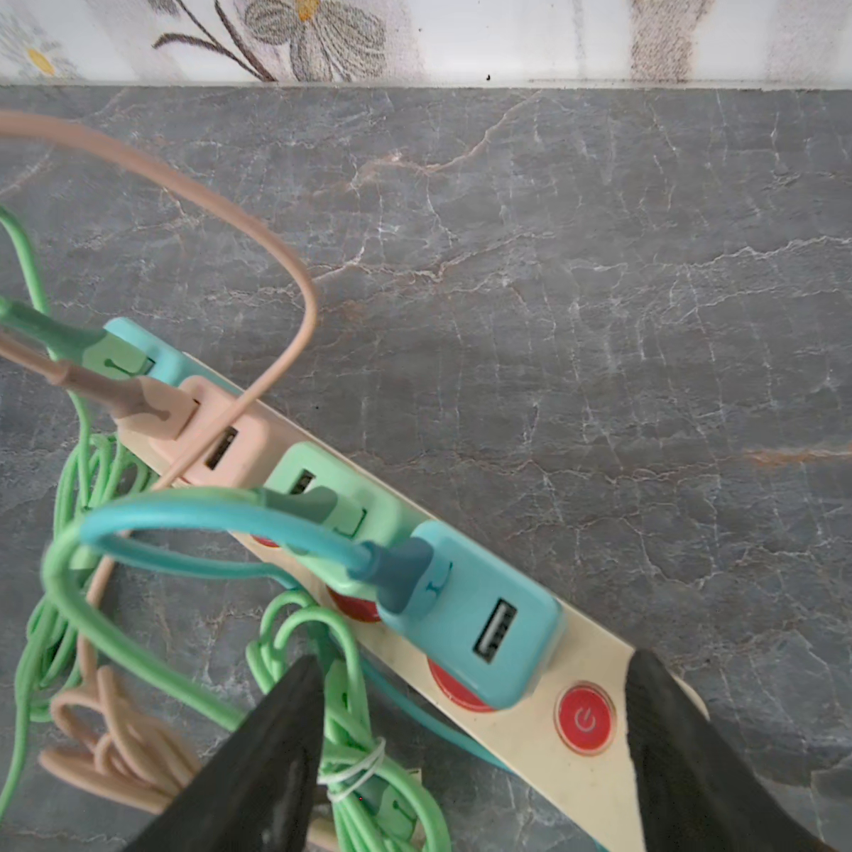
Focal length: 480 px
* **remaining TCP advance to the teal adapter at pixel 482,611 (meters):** 0.015
